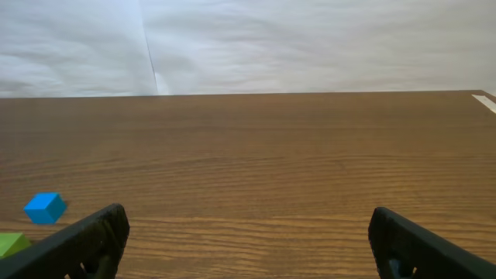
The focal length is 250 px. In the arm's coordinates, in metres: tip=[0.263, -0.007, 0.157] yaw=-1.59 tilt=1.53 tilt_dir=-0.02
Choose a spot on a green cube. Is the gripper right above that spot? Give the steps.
Green cube: at (14, 241)
Going straight down, the gripper lands: below the picture
Gap right in the picture ~ -0.244 m
Gap up in the picture ~ 0.095 m
Picture right, in the arm's axes = (cos(yaw), sin(yaw)) = (cos(-1.59), sin(-1.59)) = (-0.019, -1.000)
Picture up, in the arm's axes = (-sin(yaw), cos(yaw)) = (1.000, -0.019)
Move = gap right * picture right + gap up * picture up = -0.244 * (-0.019, -1.000) + 0.095 * (1.000, -0.019) = (0.100, 0.242) m
Target = tip + move = (0.263, -0.007) + (0.100, 0.242) = (0.363, 0.235) m
Length of the move = sqrt(0.100**2 + 0.242**2) = 0.262 m
Lined up (within 0.02 m)? 0.262 >= 0.02, so no
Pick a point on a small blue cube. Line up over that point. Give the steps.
Small blue cube: at (45, 208)
Going straight down, the gripper lands: below the picture
Gap right in the picture ~ -0.247 m
Gap up in the picture ~ 0.142 m
Picture right, in the arm's axes = (cos(yaw), sin(yaw)) = (cos(-1.59), sin(-1.59)) = (-0.019, -1.000)
Picture up, in the arm's axes = (-sin(yaw), cos(yaw)) = (1.000, -0.019)
Move = gap right * picture right + gap up * picture up = -0.247 * (-0.019, -1.000) + 0.142 * (1.000, -0.019) = (0.147, 0.244) m
Target = tip + move = (0.263, -0.007) + (0.147, 0.244) = (0.410, 0.237) m
Length of the move = sqrt(0.147**2 + 0.244**2) = 0.285 m
Lined up to begin with (within 0.02 m)? 0.285 >= 0.02, so no
